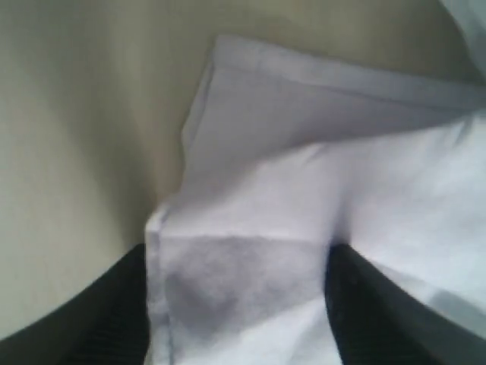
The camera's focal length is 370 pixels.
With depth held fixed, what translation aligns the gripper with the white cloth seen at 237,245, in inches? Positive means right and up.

(0.0, 0.3)

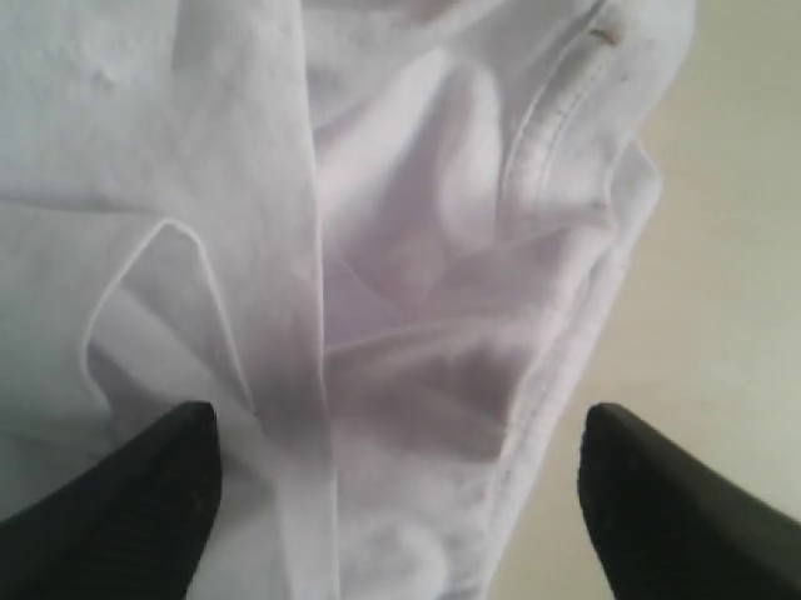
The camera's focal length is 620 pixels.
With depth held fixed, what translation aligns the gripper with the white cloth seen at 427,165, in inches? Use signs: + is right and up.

(0.3, 1.8)

